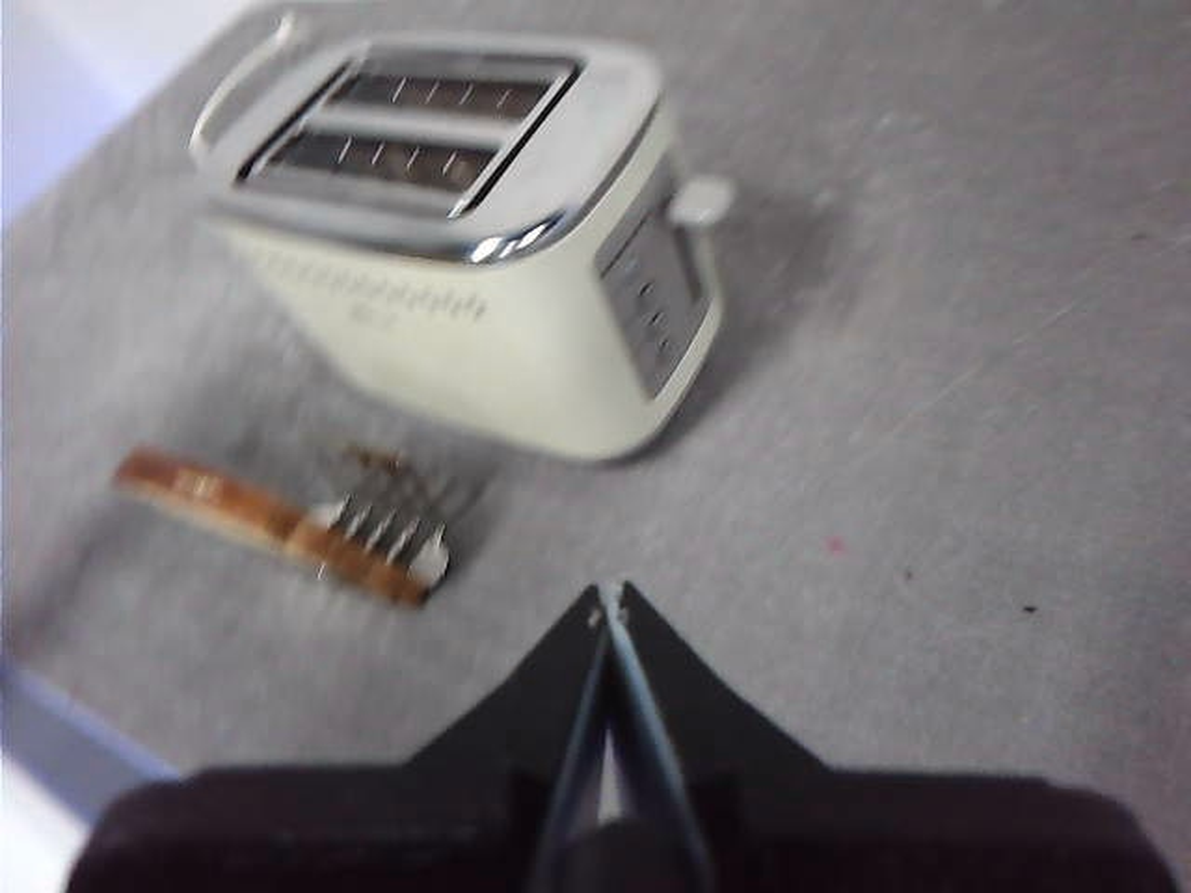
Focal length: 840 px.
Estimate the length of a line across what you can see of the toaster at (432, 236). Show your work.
Real span ≈ 25.7 cm
Endpoints: (217, 219), (710, 259)
Apparent span = √((710 − 217)² + (259 − 219)²) = 495 px
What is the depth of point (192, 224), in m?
0.775
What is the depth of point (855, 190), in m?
0.560
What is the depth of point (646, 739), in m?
0.095
